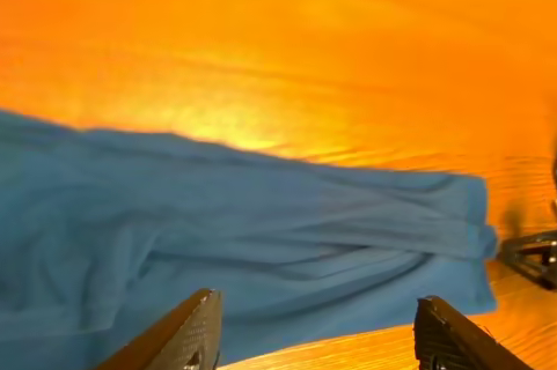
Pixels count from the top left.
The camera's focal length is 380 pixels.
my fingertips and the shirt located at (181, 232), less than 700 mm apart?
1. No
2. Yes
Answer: 2
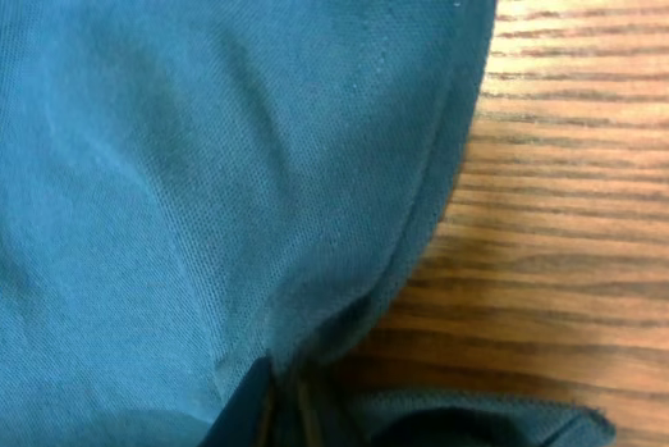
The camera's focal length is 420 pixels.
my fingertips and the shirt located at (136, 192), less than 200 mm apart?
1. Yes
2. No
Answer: 1
